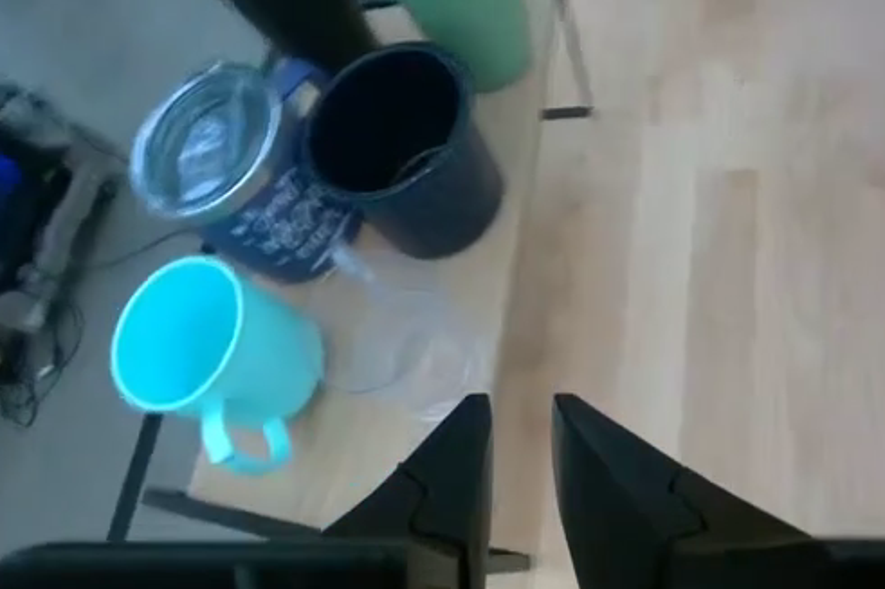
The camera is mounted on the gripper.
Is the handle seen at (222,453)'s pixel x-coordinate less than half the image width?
yes
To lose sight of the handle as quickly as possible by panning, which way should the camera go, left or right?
right
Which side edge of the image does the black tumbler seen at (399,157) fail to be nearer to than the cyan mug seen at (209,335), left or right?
left
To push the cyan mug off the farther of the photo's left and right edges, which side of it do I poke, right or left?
left
